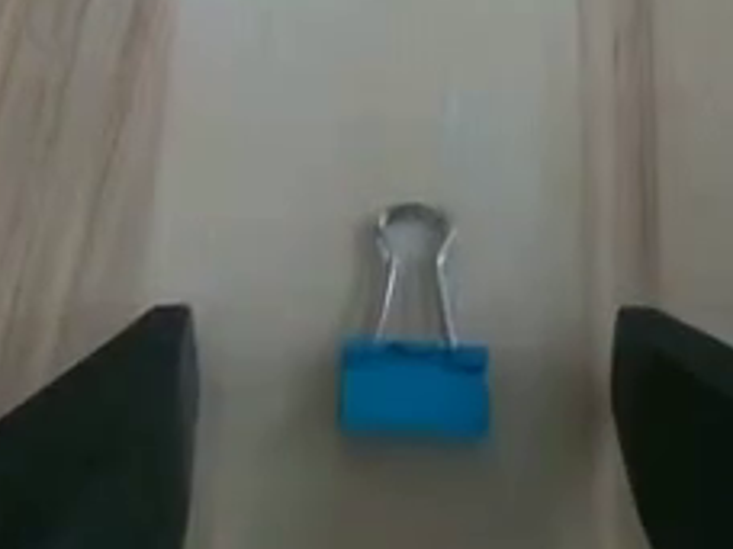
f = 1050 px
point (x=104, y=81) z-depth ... 11.7 cm.
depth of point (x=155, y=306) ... 10.2 cm.
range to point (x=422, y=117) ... 11.9 cm.
